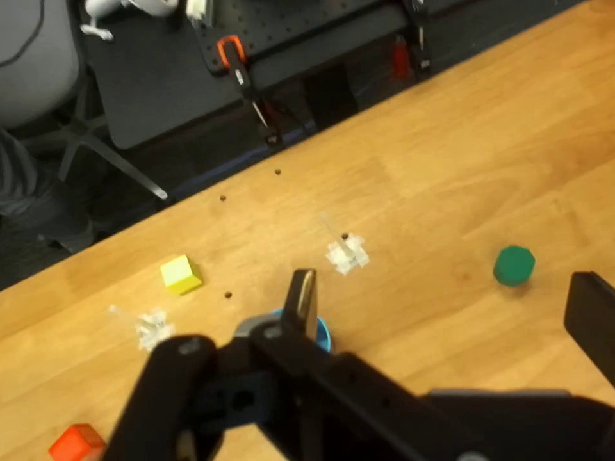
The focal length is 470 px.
Rotating the image by a half turn, which half holds the small orange block at pixel [81, 440], right or left?
Answer: Right.
If the image is read out row by row starting from the top, is the small orange block at pixel [81, 440] reached before the small yellow block at pixel [180, 274]?
Answer: No.
For the slowest grab of the small yellow block at pixel [180, 274], should the gripper parked at the left or right edge of the picture be used?
Answer: Right.
With pixel columns counted from the left edge, is the centre column minus the small orange block at pixel [81, 440]'s column positive or negative?
Answer: Positive.
